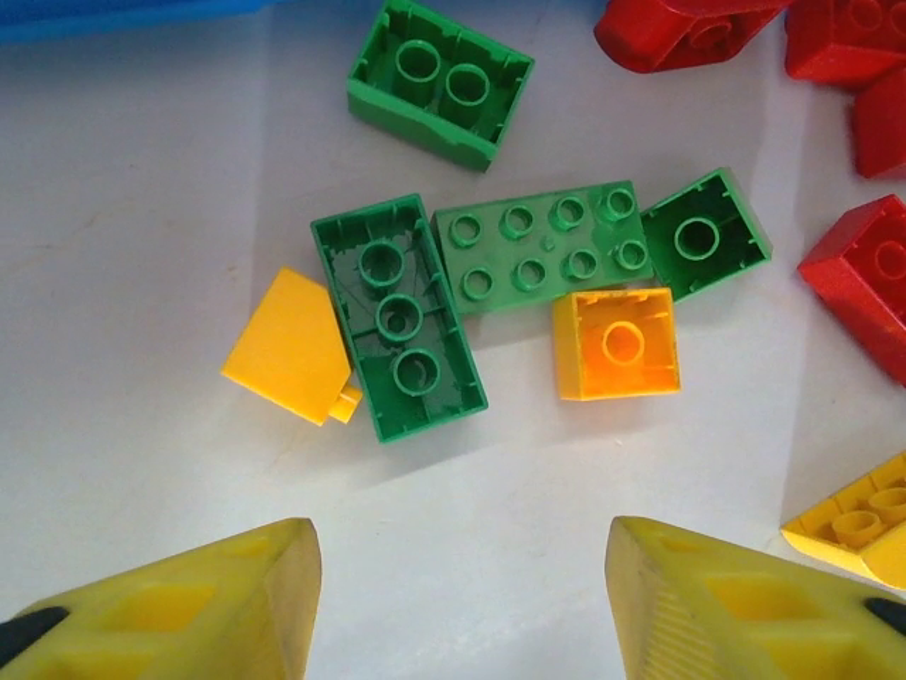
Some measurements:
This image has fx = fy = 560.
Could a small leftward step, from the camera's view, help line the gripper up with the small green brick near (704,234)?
No
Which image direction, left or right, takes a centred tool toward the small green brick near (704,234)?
Right
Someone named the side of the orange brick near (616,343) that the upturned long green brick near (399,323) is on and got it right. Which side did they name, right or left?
Left
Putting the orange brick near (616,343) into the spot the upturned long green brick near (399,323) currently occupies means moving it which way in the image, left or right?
Left
